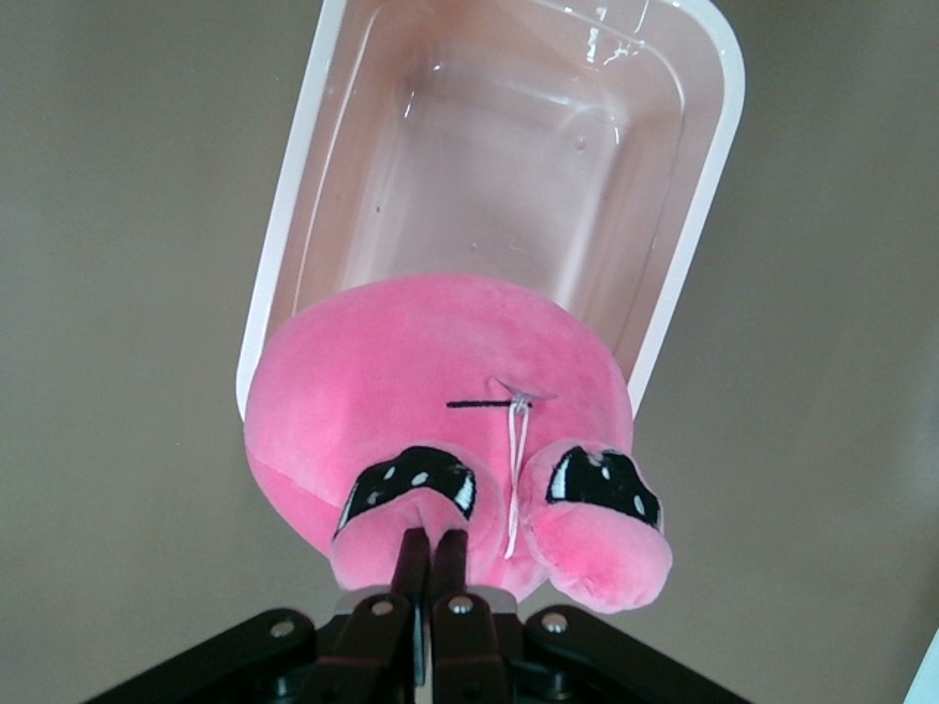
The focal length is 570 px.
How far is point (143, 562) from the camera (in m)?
0.505
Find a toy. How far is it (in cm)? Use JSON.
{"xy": [442, 402], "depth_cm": 20.1}
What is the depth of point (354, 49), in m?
0.325
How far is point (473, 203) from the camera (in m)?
0.449
